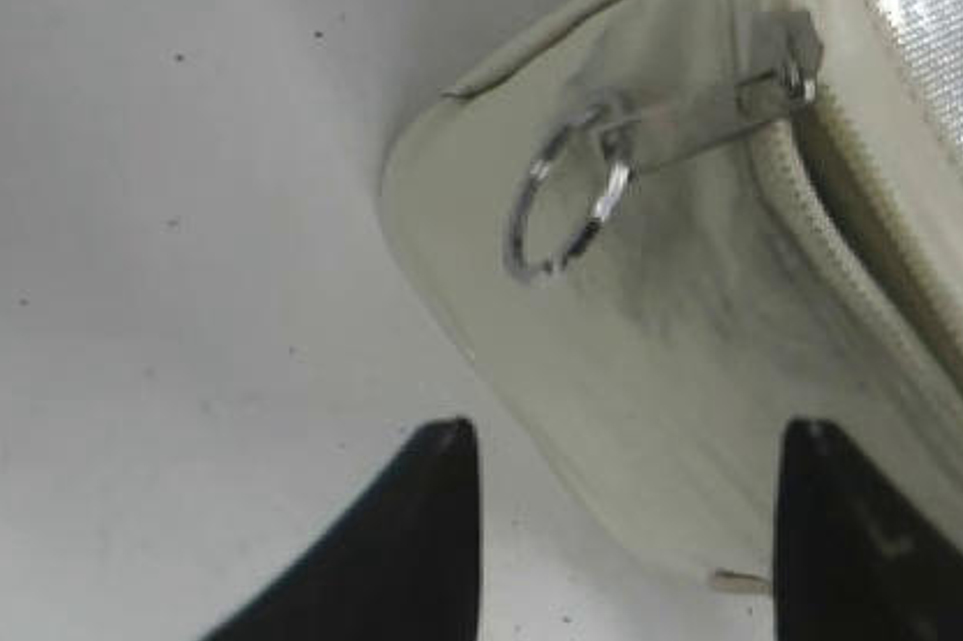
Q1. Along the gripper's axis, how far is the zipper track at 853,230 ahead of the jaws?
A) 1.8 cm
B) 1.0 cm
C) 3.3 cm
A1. C

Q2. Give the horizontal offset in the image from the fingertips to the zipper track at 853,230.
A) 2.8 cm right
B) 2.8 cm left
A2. A

